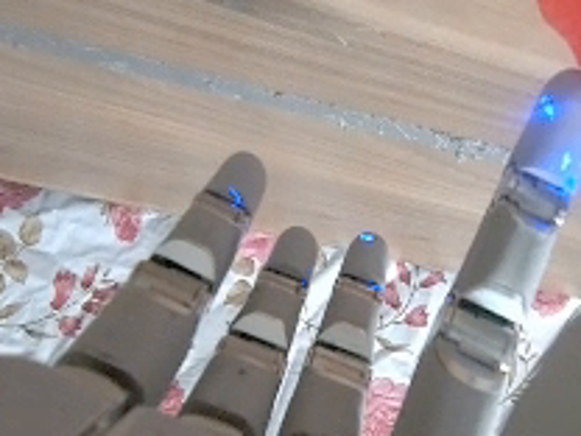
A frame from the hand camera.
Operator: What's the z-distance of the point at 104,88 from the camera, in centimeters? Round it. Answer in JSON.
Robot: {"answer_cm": 33}
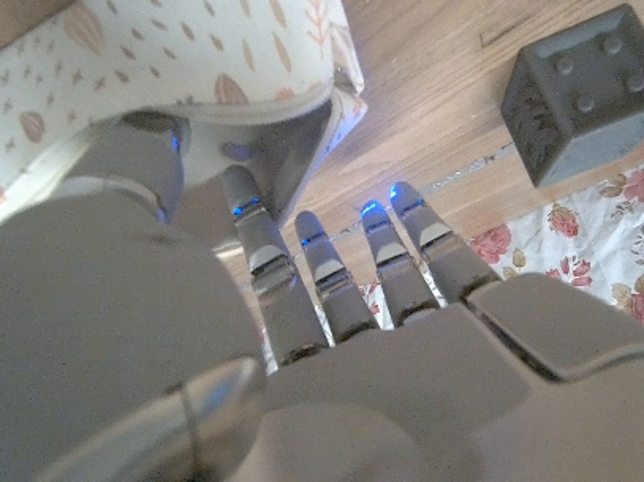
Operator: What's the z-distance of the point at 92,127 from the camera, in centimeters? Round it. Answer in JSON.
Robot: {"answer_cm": 10}
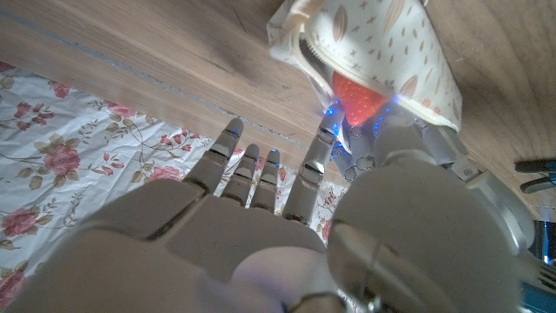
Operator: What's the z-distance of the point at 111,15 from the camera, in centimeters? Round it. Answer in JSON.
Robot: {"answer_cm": 17}
